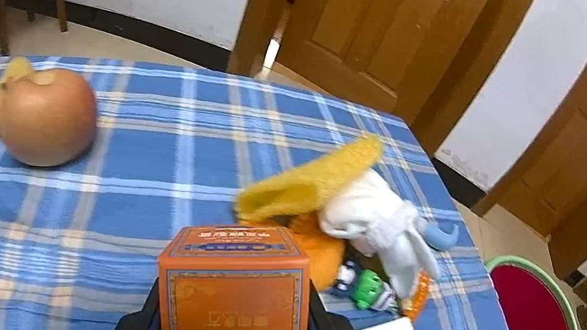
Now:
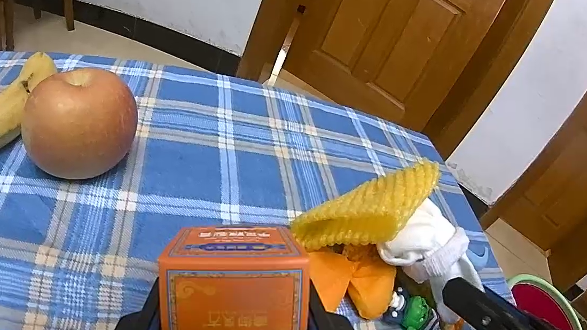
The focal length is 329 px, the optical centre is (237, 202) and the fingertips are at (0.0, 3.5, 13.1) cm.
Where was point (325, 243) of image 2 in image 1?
[264, 215]
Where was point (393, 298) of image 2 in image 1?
[341, 271]
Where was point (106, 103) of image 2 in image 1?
[66, 99]
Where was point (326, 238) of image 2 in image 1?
[264, 211]
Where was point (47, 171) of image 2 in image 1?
[21, 160]
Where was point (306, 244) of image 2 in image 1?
[249, 218]
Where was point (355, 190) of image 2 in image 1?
[301, 165]
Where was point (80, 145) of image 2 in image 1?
[44, 135]
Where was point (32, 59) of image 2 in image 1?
[12, 62]
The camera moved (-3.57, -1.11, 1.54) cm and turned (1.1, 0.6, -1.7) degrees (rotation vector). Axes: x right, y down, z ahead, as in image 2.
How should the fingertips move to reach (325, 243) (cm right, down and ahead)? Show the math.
Same point in image 1: (264, 215)
Lens distortion: small
With the camera's turn undone = (264, 215) rotated by (-1.1, -0.6, 1.7) degrees = (260, 222)
Disparity in x = 260 - 325 = -65 px
Pixels from centre = 260 - 237 = 23 px
Depth = (focal length * move right - pixels from centre * move ahead) / disparity = (329 * (-3.57) - 23 * 1.54) / (-65) = (-1174.53 - 35.42) / (-65) = -1209.95 / (-65) = 18.6 cm
Right of the camera = (x - centre x) * depth / focal length = (325 - 237) * 18.6 / 329 = 5.0 cm
Down from the camera = (y - centre y) * depth / focal length = (243 - 202) * 18.6 / 329 = 2.3 cm
From the fingertips = (right, down, depth) - fingertips = (5.0, 2.3, 18.6) - (0.0, 3.5, 13.1) = (5.0, -1.2, 5.5) cm
Between the fingers? no
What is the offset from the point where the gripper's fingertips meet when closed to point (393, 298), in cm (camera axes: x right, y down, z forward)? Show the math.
Same point in image 1: (341, 271)
Lens distortion: too large to triangulate
Depth ≈ 18.6 cm
Right of the camera ≈ 9.9 cm
Down from the camera ≈ 6.1 cm
From the fingertips = (right, down, depth) - fingertips = (9.9, 6.1, 18.6) - (0.0, 3.5, 13.1) = (9.9, 2.6, 5.5) cm
Between the fingers? no
